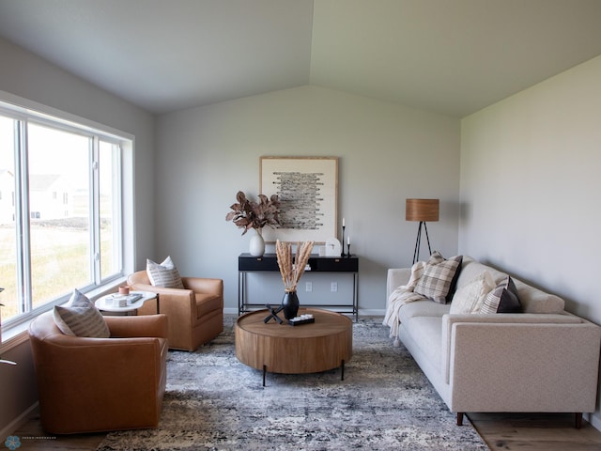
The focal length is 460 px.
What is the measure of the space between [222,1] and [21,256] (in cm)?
215

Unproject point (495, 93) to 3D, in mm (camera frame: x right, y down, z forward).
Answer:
(1737, -1176, 4066)

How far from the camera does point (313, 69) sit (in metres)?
4.63

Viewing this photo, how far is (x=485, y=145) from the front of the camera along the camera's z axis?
4.68 meters

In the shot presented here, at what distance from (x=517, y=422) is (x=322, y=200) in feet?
10.1

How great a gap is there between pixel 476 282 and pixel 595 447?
118cm

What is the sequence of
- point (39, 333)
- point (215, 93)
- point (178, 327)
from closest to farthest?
1. point (39, 333)
2. point (178, 327)
3. point (215, 93)

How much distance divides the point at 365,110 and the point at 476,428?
364 centimetres

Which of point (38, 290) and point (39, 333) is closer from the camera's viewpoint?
point (39, 333)

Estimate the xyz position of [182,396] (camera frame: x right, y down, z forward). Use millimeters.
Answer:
(-835, 1208, 3232)

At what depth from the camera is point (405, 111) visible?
5348 millimetres

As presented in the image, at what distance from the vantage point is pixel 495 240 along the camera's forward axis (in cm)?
439

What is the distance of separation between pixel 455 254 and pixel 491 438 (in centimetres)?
295

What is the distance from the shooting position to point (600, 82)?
9.22ft

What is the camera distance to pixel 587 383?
9.00 feet

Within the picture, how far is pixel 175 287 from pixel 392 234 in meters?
2.55

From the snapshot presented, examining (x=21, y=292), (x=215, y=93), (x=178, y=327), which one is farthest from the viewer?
(x=215, y=93)

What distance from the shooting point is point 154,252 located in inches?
214

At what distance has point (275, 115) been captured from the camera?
5352 millimetres

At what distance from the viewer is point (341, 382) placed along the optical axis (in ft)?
11.4

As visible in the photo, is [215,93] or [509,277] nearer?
[509,277]

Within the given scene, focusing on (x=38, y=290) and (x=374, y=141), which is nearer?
(x=38, y=290)

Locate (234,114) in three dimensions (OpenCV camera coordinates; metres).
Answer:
(-0.78, -1.31, 5.36)
